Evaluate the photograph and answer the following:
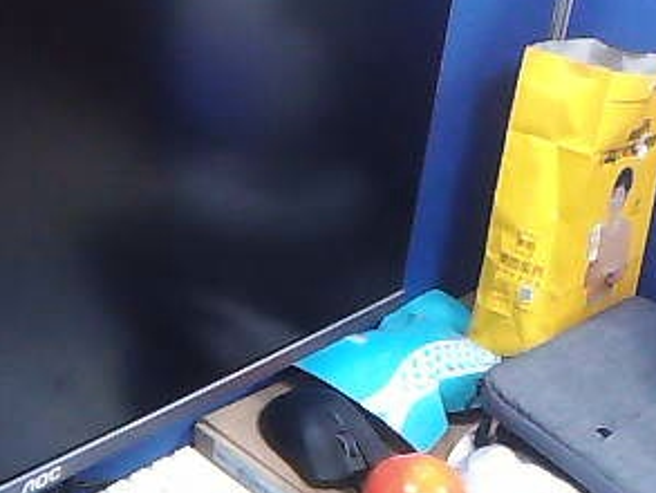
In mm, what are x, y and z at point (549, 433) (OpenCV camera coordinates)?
(166, 140, 746)

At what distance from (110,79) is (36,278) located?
0.095m

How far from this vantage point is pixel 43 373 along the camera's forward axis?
0.493m

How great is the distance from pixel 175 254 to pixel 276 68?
11.0 centimetres

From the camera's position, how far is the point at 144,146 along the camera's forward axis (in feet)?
1.591

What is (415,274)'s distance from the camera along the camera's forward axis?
0.980 metres

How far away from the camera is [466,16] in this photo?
2.900 ft

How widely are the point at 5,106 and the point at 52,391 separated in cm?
15.2

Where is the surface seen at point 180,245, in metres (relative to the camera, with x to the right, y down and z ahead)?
(-0.076, 0.000, 0.532)

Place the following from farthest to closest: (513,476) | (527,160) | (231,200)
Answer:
1. (527,160)
2. (513,476)
3. (231,200)

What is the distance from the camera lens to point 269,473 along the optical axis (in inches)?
30.69

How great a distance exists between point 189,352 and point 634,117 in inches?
18.72

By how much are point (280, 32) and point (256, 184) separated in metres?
0.083

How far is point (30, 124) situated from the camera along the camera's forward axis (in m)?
0.431

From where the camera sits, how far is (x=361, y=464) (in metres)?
0.759

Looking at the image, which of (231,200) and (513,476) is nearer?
(231,200)

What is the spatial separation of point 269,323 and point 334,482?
196mm

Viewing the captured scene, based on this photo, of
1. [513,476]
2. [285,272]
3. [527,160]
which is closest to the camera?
[285,272]

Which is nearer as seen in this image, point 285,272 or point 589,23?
point 285,272

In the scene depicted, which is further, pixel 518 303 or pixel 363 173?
pixel 518 303

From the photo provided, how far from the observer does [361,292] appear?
691 mm

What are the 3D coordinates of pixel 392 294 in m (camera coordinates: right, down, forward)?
(0.047, 0.035, 0.725)

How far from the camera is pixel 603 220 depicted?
893 millimetres
